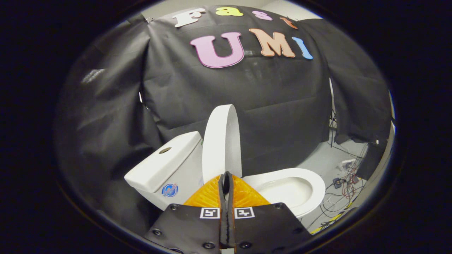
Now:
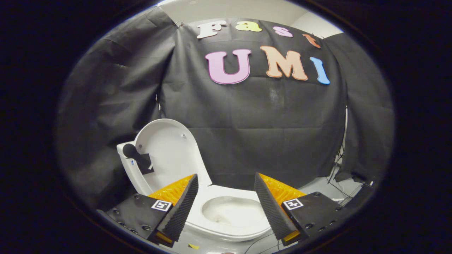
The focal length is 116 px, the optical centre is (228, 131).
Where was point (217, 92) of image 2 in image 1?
[213, 77]
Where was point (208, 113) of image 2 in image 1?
[209, 102]
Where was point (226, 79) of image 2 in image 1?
[220, 63]
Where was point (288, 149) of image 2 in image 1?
[293, 121]
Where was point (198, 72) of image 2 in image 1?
[185, 60]
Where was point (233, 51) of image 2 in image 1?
[222, 34]
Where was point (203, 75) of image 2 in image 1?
[192, 62]
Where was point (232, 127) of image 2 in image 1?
[238, 111]
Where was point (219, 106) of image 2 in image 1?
[219, 91]
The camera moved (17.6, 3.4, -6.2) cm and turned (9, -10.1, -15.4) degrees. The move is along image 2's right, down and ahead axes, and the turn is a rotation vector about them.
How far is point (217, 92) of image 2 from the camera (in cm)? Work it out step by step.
Same point in image 1: (213, 77)
Lens distortion: too large to triangulate
Depth by eye ≈ 68.9 cm
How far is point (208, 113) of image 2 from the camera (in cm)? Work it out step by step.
Same point in image 1: (209, 102)
Lens distortion: too large to triangulate
Depth by eye ≈ 72.2 cm
